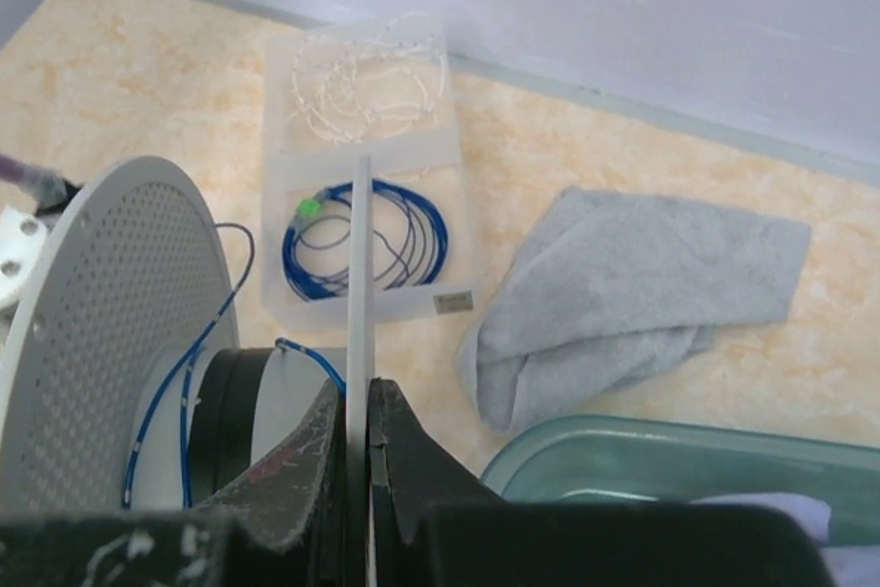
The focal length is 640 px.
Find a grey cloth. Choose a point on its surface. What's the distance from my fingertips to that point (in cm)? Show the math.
Where the fingertips would meet: pixel (366, 388), depth ≈ 14.9 cm
Grey cloth: pixel (642, 269), depth ≈ 47.6 cm
Ahead = object depth − fingertip depth = 47.6 − 14.9 = 32.7 cm
Right of the fingertips ≈ 19.7 cm
Down from the fingertips ≈ -4.3 cm
Straight-line distance = √(ahead² + right² + down²) = √(32.7² + 19.7² + (-4.3)²) = 38.4 cm
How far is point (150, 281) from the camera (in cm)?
17.5
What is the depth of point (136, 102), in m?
0.695
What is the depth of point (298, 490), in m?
0.082
